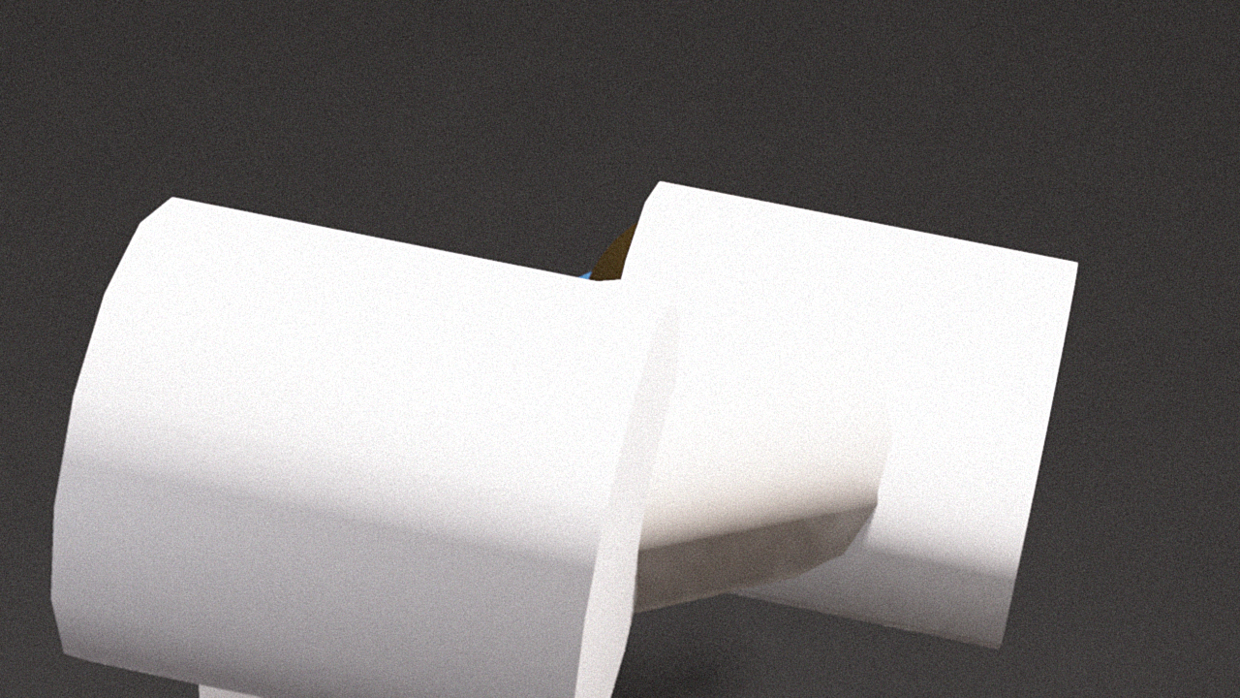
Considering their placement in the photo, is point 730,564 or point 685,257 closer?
point 730,564

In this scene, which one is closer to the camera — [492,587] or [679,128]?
[492,587]

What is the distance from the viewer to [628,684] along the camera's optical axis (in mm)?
1523

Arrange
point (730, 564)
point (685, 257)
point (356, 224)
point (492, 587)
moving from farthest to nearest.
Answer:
1. point (356, 224)
2. point (685, 257)
3. point (730, 564)
4. point (492, 587)

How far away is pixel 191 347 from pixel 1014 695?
0.846m

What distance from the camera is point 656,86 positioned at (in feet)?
6.035

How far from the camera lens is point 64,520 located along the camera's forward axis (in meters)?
0.748

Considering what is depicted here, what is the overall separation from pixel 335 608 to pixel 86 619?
0.197ft

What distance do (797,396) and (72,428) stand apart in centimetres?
20.7

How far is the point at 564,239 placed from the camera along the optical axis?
1742 millimetres

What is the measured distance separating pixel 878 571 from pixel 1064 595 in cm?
67.5

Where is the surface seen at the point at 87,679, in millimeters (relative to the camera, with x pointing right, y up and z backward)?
(-233, -145, -1504)

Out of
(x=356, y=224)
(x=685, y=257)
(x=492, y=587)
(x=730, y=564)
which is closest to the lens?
(x=492, y=587)

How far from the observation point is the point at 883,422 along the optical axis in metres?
0.905

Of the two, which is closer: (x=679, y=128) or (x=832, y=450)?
(x=832, y=450)

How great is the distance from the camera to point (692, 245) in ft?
3.057

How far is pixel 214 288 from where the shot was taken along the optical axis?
757 mm

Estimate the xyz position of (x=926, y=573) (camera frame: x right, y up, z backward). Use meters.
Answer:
(0.082, -0.060, -0.920)

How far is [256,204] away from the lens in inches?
68.76

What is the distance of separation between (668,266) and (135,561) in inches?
8.77

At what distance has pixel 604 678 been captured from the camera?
79.9 centimetres

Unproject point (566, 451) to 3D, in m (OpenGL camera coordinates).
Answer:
(-0.012, -0.022, -0.736)

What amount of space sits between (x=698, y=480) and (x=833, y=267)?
0.119m
